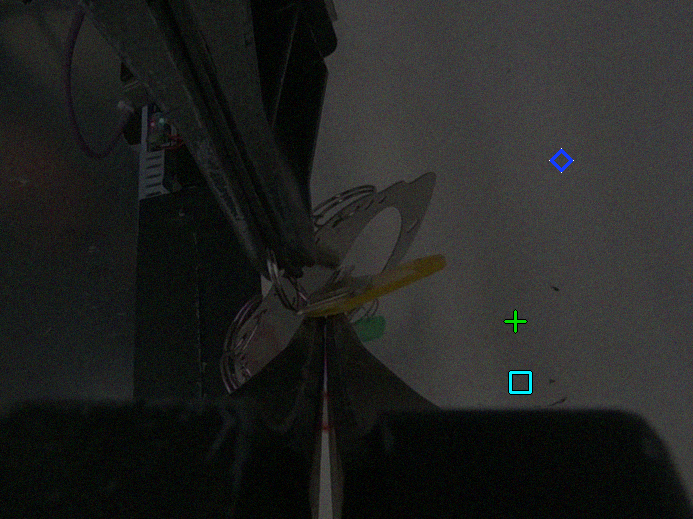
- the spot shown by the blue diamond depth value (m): 0.435
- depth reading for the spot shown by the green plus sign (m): 0.391
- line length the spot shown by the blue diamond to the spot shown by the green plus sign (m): 0.160
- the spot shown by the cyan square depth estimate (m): 0.375
